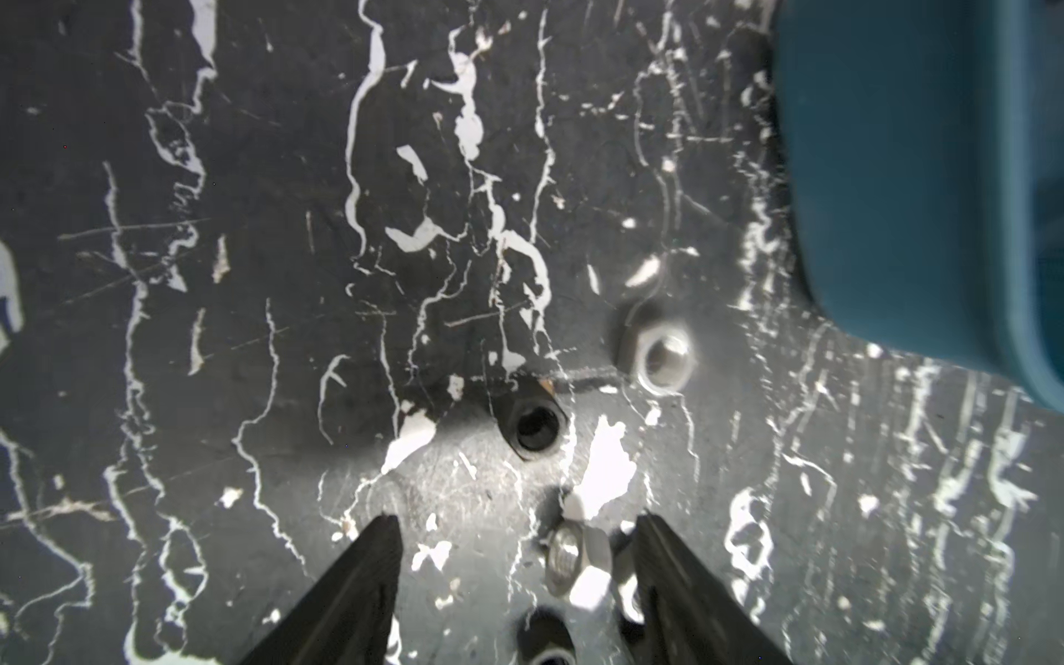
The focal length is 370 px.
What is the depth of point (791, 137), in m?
0.129
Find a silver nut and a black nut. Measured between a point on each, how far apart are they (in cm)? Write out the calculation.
Silver nut: at (578, 555), depth ≈ 12.6 cm
Black nut: at (530, 417), depth ≈ 12.8 cm
Offset in the image plane ≈ 4.7 cm
Depth offset = 12.8 - 12.6 = 0.2 cm
Straight-line distance = √(offset in the image plane² + depth offset²) = √(4.7² + 0.2²) = 4.7 cm
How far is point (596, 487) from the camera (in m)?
0.144
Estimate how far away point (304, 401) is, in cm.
11.5
